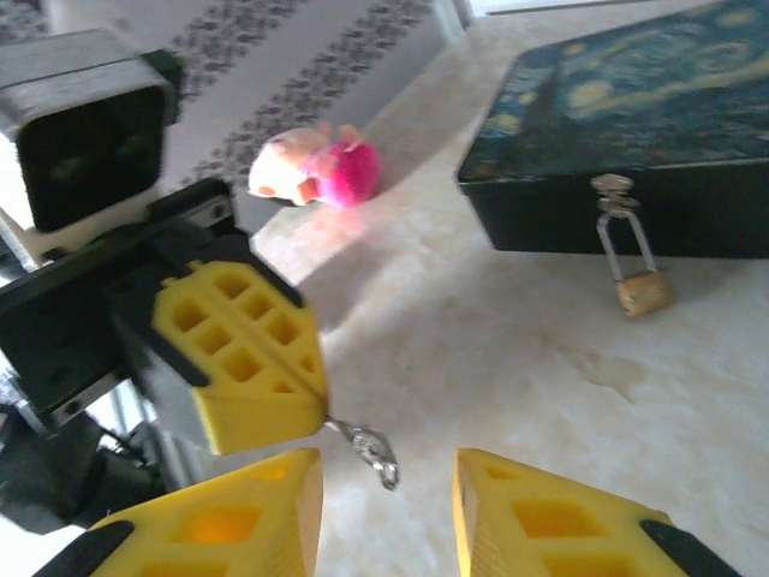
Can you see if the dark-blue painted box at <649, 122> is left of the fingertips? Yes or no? No.
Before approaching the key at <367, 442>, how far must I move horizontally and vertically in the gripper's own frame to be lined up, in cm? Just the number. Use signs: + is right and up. [-0.6, -3.5]
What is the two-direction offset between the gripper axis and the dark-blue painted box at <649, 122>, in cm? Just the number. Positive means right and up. [17.4, 4.0]
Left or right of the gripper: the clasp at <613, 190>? right
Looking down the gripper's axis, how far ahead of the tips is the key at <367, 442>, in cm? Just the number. 4.6
